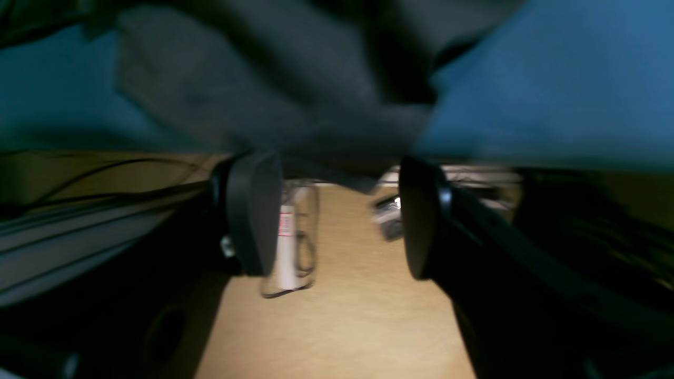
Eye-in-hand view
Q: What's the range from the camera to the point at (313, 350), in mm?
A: 1004
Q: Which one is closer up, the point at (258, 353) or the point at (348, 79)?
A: point at (348, 79)
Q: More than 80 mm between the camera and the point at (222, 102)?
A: Yes.
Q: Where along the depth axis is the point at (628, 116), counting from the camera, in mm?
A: 132
